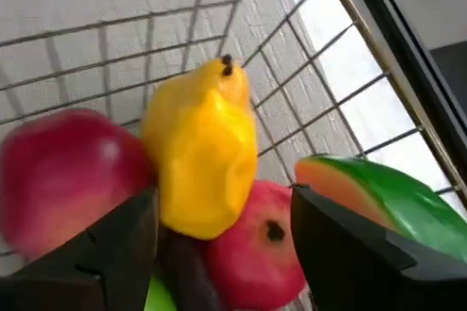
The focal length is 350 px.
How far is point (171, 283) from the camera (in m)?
0.162
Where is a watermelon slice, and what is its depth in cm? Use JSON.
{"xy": [395, 217], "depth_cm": 12.6}
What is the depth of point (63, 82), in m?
0.243
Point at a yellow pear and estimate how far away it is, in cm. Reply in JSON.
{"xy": [204, 148], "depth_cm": 14.1}
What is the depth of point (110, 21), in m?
0.244
